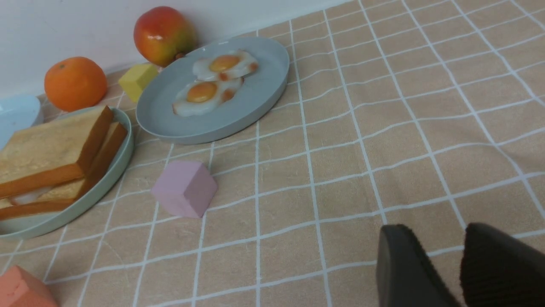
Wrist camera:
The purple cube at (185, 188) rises 3 centimeters from the table.
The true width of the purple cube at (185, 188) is 5 centimeters.
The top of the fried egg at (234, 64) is 2 centimeters above the table.
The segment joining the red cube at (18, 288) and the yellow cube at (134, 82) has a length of 26 centimeters.
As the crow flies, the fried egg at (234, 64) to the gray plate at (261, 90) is 6 centimeters.
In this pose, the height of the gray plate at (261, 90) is 2 centimeters.
